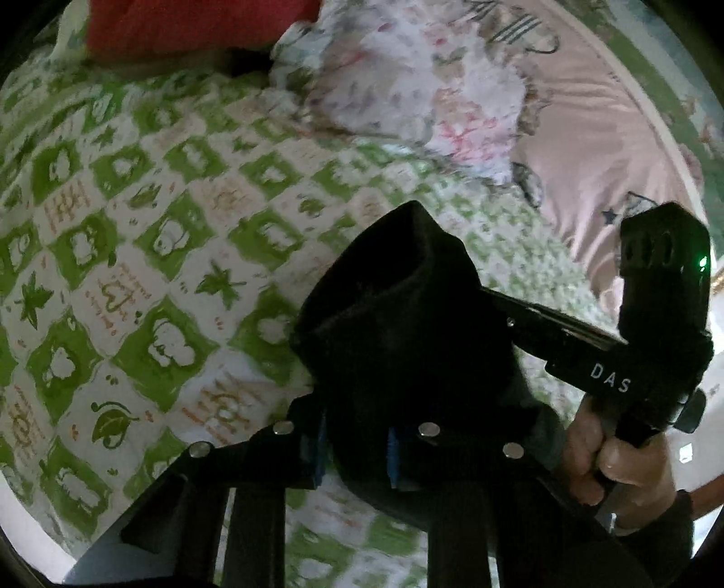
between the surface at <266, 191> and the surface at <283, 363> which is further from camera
the surface at <266, 191>
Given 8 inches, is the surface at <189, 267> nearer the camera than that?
yes
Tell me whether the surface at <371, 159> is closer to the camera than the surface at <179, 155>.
no
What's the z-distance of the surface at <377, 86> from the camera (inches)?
approximately 8.8 inches
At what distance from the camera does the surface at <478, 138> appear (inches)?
approximately 12.4 inches
